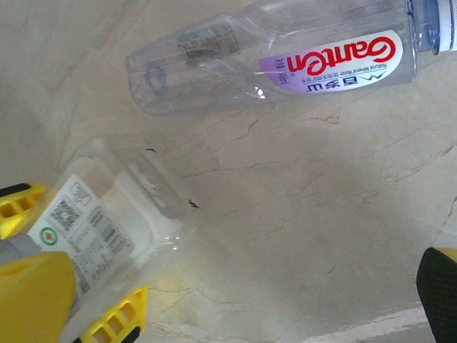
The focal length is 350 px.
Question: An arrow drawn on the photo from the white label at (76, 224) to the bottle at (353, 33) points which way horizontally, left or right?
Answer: right

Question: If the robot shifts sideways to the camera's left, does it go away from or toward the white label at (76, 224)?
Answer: toward

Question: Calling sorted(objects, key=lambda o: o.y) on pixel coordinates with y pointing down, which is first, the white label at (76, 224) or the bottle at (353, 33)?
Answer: the bottle

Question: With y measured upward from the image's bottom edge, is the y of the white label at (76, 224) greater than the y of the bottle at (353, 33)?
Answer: no

